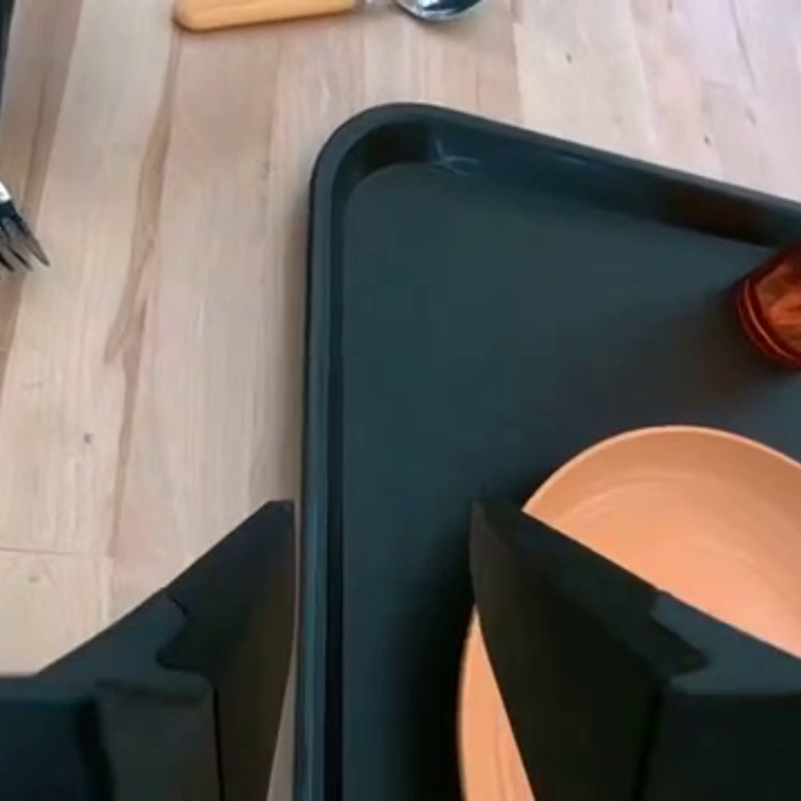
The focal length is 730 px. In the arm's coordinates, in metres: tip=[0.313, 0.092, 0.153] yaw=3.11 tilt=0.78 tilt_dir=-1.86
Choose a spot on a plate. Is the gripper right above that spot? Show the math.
Plate: pixel (704, 512)
Spot straight below the gripper: (232, 627)
Gap right in the picture ≈ 0.211 m
Gap up in the picture ≈ 0.056 m
Picture right, in the arm's axes = (cos(yaw), sin(yaw)) = (cos(3.11), sin(3.11)) = (-1.000, 0.032)
Picture up, in the arm's axes = (-sin(yaw), cos(yaw)) = (-0.032, -1.000)
Move = gap right × picture right + gap up × picture up = 0.211 × (-1.000, 0.032) + 0.056 × (-0.032, -1.000) = (-0.213, -0.049) m
Goal = tip + move = (0.313, 0.092) + (-0.213, -0.049) = (0.100, 0.043) m
Distance to move = √((-0.213)² + (-0.049)²) = 0.219 m
Lined up (within 0.02 m)? 0.219 ≥ 0.02, so no
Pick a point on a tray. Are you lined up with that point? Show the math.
Tray: pixel (526, 263)
Spot straight below the gripper: (232, 627)
Gap right in the picture ≈ 0.137 m
Gap up in the picture ≈ 0.175 m
Picture right, in the arm's axes = (cos(yaw), sin(yaw)) = (cos(3.11), sin(3.11)) = (-1.000, 0.032)
Picture up, in the arm's axes = (-sin(yaw), cos(yaw)) = (-0.032, -1.000)
Move = gap right × picture right + gap up × picture up = 0.137 × (-1.000, 0.032) + 0.175 × (-0.032, -1.000) = (-0.143, -0.171) m
Goal = tip + move = (0.313, 0.092) + (-0.143, -0.171) = (0.170, -0.079) m
Distance to move = √((-0.143)² + (-0.171)²) = 0.223 m
Lined up (within 0.02 m)? 0.223 ≥ 0.02, so no
